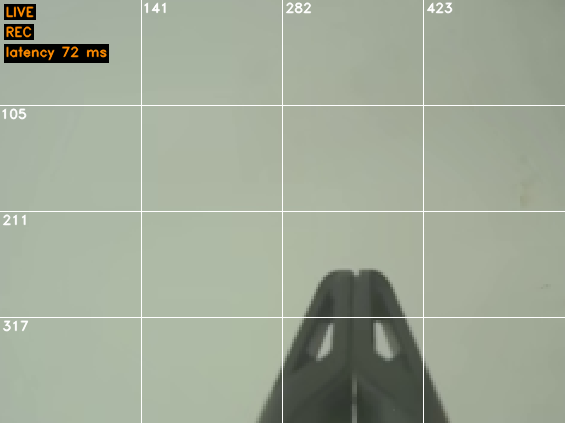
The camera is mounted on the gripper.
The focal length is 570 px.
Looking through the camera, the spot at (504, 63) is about 55.3 centimeters away.
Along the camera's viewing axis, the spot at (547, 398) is 71.5 centimeters out.
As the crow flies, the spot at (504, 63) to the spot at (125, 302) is 47.9 centimeters.
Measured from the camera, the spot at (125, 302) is 64.7 centimeters away.
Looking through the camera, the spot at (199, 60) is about 55.5 centimeters away.
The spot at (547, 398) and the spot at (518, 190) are 32.7 centimeters apart.
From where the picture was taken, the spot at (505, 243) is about 62.6 centimeters away.
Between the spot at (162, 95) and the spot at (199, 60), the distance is 4.9 centimeters.
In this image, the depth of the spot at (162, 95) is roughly 56.7 centimeters.
